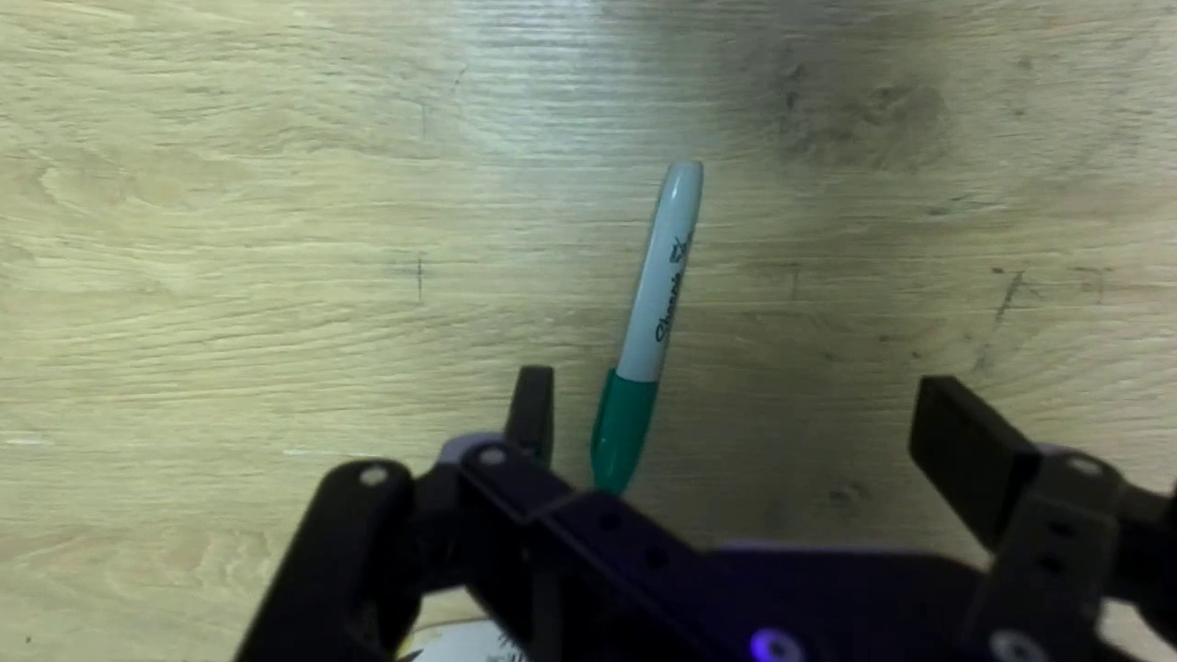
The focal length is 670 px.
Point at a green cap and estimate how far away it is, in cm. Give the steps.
Position in the image: (627, 398)
Edge pixels: (594, 426), (644, 440)
Size in pixels = sqrt((644 - 594)^2 + (440 - 426)^2) = 52 px
Actual size ≈ 2.1 cm
Distance from the camera = focal length * actual size / size in pixels = 670 * 2.1 / 52 = 27.1 cm
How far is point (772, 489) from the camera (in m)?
0.293
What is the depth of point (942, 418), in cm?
14.5
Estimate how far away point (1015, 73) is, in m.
0.257
